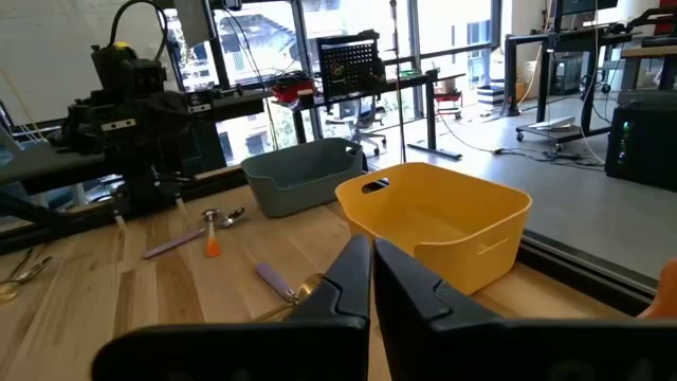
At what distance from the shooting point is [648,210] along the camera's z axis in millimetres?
1993

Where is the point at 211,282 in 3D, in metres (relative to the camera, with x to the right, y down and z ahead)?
(-0.167, 0.113, 0.423)

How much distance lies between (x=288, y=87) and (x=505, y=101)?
2.901m

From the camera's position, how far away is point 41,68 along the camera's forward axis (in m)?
2.303

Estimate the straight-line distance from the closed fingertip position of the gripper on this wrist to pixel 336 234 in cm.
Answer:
38.9

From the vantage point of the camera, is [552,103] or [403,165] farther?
[552,103]

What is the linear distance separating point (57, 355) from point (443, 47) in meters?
4.950

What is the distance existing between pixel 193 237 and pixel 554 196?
2419mm

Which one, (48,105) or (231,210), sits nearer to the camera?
(231,210)

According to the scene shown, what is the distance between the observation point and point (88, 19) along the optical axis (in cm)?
236.0

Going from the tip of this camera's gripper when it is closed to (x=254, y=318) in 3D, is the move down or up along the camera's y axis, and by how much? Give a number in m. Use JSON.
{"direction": "down", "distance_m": 0.113}

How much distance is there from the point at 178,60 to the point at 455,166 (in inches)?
99.97

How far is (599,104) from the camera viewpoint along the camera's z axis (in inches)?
123.95

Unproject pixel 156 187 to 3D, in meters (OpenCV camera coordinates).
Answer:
(-0.371, -0.005, 0.668)

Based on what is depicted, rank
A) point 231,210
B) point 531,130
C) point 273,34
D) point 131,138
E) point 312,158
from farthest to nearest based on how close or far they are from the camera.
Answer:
1. point 273,34
2. point 531,130
3. point 312,158
4. point 231,210
5. point 131,138

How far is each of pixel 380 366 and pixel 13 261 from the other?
2.052 feet

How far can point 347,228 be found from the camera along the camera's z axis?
50.7 centimetres

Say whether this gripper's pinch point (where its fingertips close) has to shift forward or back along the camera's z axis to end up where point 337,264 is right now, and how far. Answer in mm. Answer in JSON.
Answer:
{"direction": "back", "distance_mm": 27}

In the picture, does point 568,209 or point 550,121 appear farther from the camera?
point 550,121

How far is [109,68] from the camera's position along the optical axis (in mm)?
529

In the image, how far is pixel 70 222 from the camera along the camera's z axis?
61.7cm

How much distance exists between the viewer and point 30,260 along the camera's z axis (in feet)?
1.772

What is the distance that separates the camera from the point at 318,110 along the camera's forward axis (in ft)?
11.927

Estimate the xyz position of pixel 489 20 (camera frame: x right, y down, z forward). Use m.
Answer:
(1.990, -2.354, 4.717)

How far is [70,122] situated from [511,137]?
12.025ft

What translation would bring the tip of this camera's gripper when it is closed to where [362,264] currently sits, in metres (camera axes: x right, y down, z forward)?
(-0.007, -0.001, -0.028)

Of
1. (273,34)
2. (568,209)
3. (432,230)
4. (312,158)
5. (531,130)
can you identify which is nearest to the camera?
(432,230)
